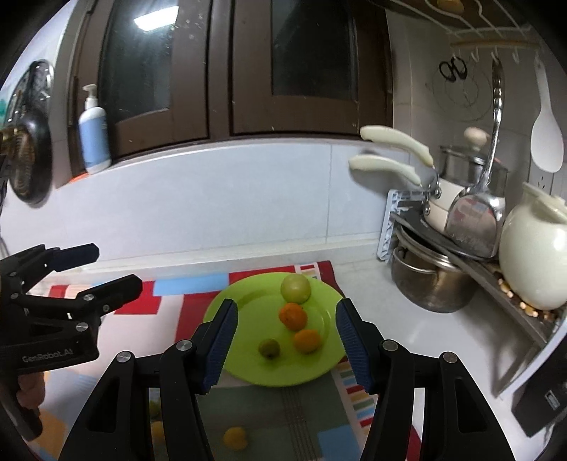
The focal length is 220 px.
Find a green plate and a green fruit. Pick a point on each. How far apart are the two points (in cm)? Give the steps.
Green plate: pixel (257, 295), depth ≈ 36.4 cm
Green fruit: pixel (296, 287), depth ≈ 33.7 cm
Gap in the image plane ≈ 6.9 cm
Depth gap = 36.4 - 33.7 = 2.7 cm
Distance = sqrt(gap in the image plane^2 + depth gap^2) = sqrt(6.9^2 + 2.7^2) = 7.4 cm
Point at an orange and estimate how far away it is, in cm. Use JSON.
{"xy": [292, 314], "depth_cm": 29.2}
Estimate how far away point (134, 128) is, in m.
0.313
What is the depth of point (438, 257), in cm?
27.6
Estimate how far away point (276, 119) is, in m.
0.370
